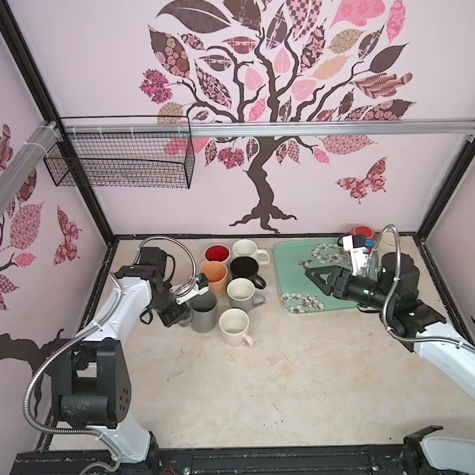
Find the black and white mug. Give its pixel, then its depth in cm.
(241, 267), 101.6 cm
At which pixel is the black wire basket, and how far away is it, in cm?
(158, 151), 96.1 cm
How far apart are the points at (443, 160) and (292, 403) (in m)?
0.902
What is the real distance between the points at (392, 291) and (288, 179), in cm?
62.0
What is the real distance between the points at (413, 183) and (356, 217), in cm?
22.0
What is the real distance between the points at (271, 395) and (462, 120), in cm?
96.4
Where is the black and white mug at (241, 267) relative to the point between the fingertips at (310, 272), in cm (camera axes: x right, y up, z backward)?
-16.8, 1.1, -25.0
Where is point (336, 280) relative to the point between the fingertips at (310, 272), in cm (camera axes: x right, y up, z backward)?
4.0, -1.5, 8.3
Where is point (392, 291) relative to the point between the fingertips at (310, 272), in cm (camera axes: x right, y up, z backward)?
12.4, -3.1, 16.2
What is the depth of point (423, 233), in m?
1.250
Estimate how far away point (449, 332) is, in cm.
55.5
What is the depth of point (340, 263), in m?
1.145
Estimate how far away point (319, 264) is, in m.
1.146
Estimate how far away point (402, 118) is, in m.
0.953
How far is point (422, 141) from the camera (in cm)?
101.5
